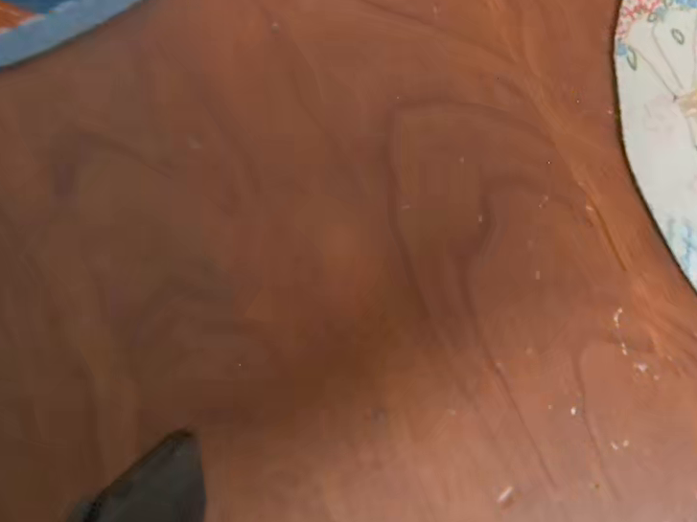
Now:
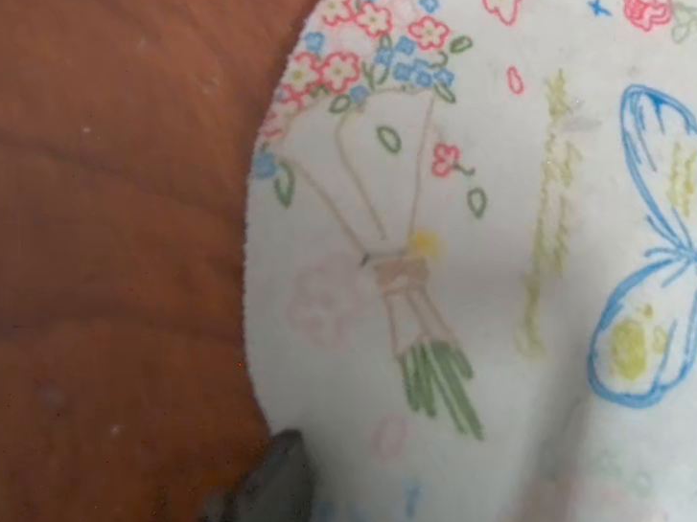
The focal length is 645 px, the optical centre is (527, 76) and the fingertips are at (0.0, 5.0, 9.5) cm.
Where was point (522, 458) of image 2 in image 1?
out of view
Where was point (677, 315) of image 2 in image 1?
out of view
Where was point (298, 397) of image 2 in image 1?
[651, 163]
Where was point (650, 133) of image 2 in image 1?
out of view
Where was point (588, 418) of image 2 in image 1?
out of view
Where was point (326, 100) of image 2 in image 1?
[645, 15]
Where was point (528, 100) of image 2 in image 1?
out of view
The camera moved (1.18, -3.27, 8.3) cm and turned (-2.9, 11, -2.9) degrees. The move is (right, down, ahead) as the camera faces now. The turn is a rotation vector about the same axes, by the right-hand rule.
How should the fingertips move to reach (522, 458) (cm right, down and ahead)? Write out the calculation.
In image 1: out of view, so can't triangulate
Estimated depth ≈ 11.2 cm
Right of the camera ≈ -0.1 cm
Down from the camera ≈ 6.2 cm
From the fingertips = (right, down, depth) − fingertips = (-0.1, 6.2, 11.2) − (0.0, 5.0, 9.5) = (-0.1, 1.2, 1.7) cm
Would the fingertips close on that exact spot? maybe
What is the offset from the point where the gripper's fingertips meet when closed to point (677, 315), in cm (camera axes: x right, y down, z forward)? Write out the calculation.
In image 1: out of view, so can't triangulate
Estimated depth ≈ 13.1 cm
Right of the camera ≈ 3.1 cm
Down from the camera ≈ 4.5 cm
From the fingertips = (right, down, depth) − fingertips = (3.1, 4.5, 13.1) − (0.0, 5.0, 9.5) = (3.1, -0.5, 3.6) cm
Would the fingertips close on that exact spot? no
